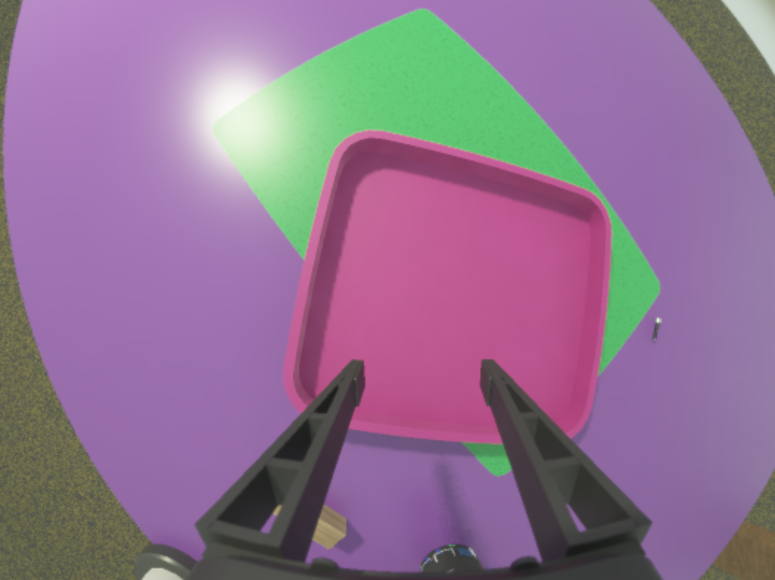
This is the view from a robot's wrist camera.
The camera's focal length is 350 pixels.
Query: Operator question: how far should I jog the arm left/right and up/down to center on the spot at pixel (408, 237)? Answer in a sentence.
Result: To center the spot at pixel (408, 237) on the tool axis, the gripper moves 0.010m left and 0.056m up.
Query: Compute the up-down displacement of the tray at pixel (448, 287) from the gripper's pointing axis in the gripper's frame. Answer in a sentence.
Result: In the end effector frame, the vertical misalignment between the approach axis and the tray is 0.017m up.
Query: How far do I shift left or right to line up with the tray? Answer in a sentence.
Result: The TCP must translate sideways to align with the tray, by 0.021m right.
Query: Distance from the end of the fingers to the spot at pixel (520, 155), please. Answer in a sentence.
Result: The gap between the jaw tips and the spot at pixel (520, 155) is about 0.234m.
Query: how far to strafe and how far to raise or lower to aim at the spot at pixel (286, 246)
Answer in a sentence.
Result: To aim the arm at the spot at pixel (286, 246), jog it 0.105m left and 0.051m up.
